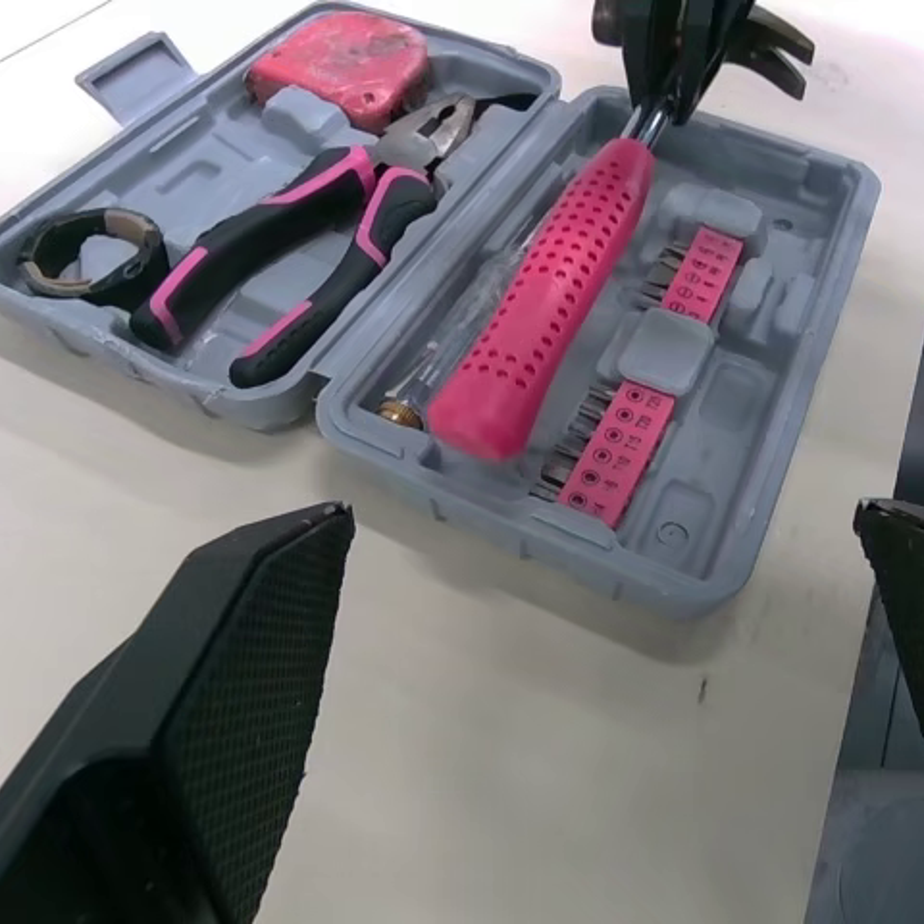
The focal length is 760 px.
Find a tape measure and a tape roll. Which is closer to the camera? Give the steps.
Tape measure: pixel (339, 54), depth ≈ 29.8 cm
Tape roll: pixel (79, 249), depth ≈ 24.7 cm
Compare the depths: 24.7 < 29.8
Answer: tape roll
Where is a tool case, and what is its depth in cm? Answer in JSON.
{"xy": [780, 441], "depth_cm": 20.3}
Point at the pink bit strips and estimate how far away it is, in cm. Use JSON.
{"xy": [636, 414], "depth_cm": 21.1}
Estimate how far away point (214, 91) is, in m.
0.280
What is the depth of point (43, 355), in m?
0.226
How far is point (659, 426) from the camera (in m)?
0.208
